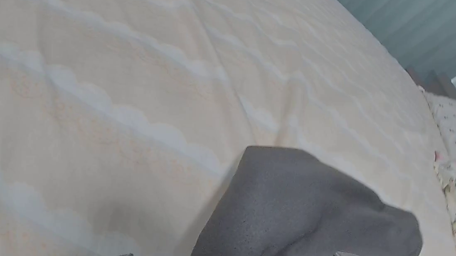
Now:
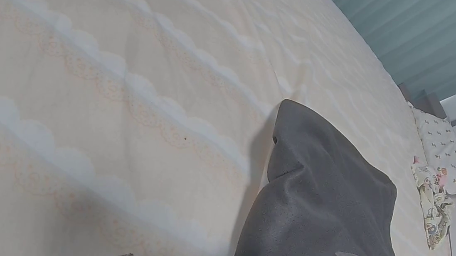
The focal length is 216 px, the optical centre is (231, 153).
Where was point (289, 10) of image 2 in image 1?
[270, 8]
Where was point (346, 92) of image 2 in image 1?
[353, 100]
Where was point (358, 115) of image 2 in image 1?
[371, 128]
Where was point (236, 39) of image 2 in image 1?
[183, 70]
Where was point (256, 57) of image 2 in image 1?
[215, 91]
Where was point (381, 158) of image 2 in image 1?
[402, 174]
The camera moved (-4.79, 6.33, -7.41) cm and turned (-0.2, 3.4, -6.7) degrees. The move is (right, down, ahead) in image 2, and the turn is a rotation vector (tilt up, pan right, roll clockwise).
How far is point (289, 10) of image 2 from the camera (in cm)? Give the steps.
Match in image 1: (270, 8)
Lens distortion: too large to triangulate
Estimated depth ≈ 41.3 cm
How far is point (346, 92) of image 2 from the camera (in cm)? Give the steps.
Match in image 1: (353, 100)
Lens distortion: too large to triangulate
Estimated depth ≈ 42.4 cm
